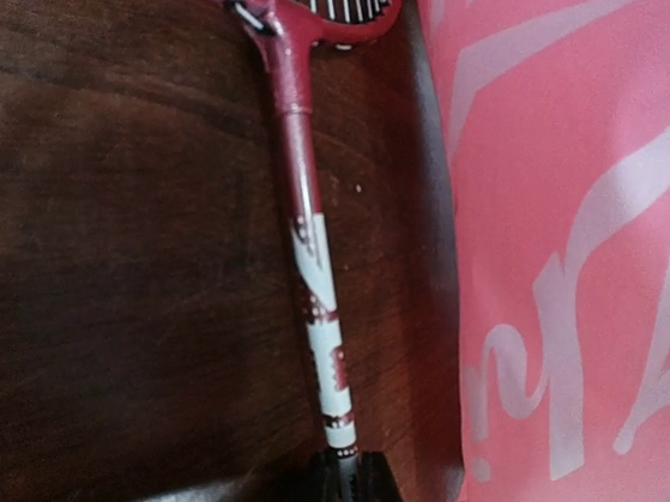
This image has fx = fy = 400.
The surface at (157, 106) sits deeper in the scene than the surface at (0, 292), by 0.022 m.
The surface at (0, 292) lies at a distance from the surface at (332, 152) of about 0.086 m.
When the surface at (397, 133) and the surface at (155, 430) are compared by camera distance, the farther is the surface at (397, 133).
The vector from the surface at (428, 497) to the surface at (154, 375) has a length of 0.150 m.
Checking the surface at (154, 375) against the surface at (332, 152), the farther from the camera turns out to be the surface at (332, 152).
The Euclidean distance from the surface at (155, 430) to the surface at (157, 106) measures 0.057 m.
